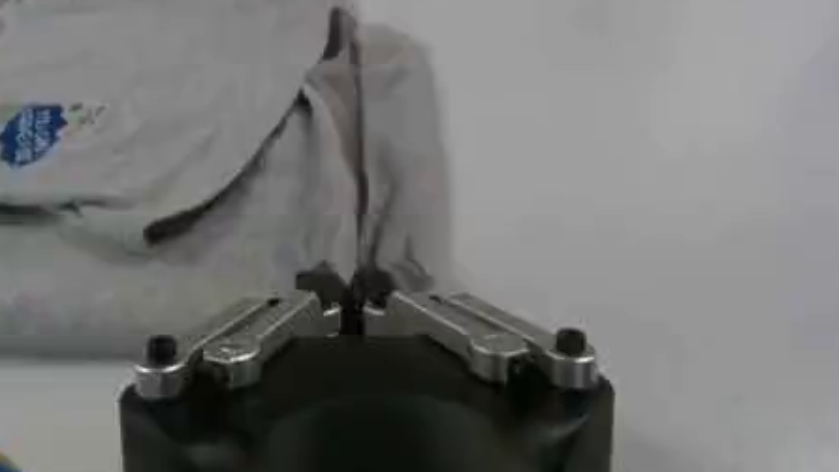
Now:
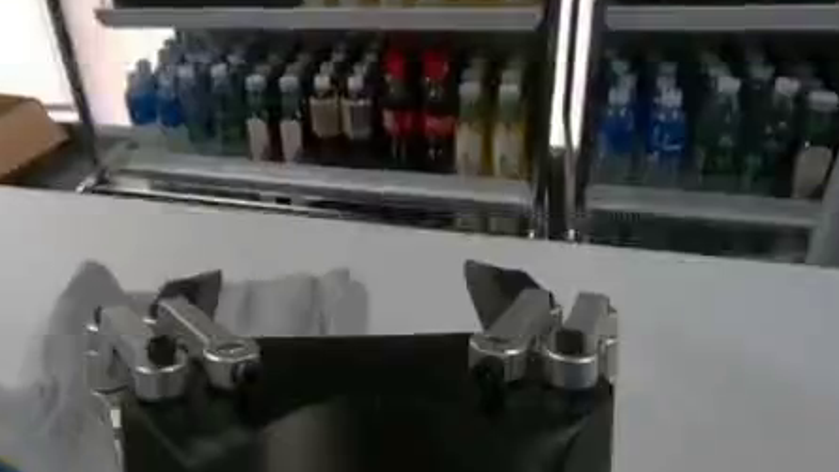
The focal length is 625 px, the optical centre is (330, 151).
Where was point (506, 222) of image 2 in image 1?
hidden
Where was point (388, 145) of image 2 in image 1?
hidden
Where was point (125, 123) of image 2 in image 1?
out of view
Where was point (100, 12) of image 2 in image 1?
out of view
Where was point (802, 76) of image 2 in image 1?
out of view
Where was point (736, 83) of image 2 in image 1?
out of view
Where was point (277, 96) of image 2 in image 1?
out of view
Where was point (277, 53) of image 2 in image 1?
out of view
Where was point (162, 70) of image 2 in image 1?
out of view
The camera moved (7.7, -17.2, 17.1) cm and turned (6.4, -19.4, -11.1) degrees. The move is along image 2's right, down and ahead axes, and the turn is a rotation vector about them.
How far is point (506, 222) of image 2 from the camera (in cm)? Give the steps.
Match in image 1: hidden, so can't triangulate
Estimated depth ≈ 118.1 cm
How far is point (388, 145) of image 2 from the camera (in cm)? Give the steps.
Match in image 1: hidden, so can't triangulate
Estimated depth ≈ 124.3 cm
